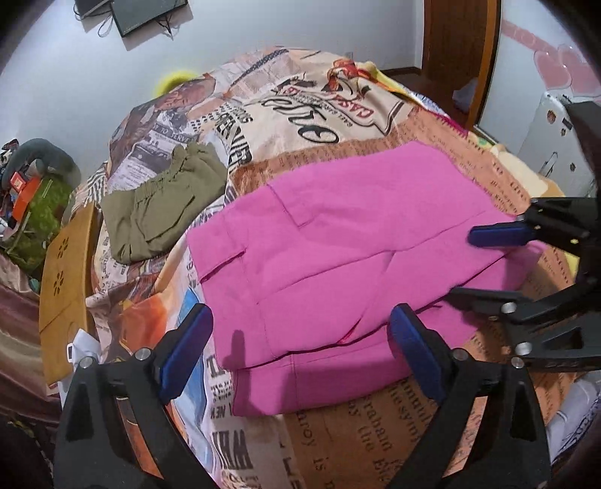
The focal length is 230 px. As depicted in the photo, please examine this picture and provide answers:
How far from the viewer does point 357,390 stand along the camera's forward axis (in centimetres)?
10.7

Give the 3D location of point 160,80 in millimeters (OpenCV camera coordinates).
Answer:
(-829, -954, 913)

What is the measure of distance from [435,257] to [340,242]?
7.3cm

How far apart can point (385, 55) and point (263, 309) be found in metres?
2.268

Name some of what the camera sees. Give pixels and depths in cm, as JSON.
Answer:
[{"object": "newsprint-patterned blanket", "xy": [301, 105], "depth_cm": 37.3}, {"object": "pink pants", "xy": [338, 256], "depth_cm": 15.8}]

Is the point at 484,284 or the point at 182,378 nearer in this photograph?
the point at 182,378

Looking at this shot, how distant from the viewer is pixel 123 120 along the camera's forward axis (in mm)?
520

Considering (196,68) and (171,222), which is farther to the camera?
(196,68)

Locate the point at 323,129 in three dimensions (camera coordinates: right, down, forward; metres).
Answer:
(0.035, -0.182, 0.339)

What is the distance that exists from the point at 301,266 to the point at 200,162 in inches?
12.27

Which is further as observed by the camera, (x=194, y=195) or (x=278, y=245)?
(x=194, y=195)

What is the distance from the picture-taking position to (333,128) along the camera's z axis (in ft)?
1.133

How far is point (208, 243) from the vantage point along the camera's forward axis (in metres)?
0.195

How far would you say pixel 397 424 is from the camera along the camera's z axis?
0.088m

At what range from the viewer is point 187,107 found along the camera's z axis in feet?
1.686

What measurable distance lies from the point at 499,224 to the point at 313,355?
0.164m

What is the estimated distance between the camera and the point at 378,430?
9.0 centimetres

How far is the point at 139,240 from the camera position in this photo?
32.4 centimetres
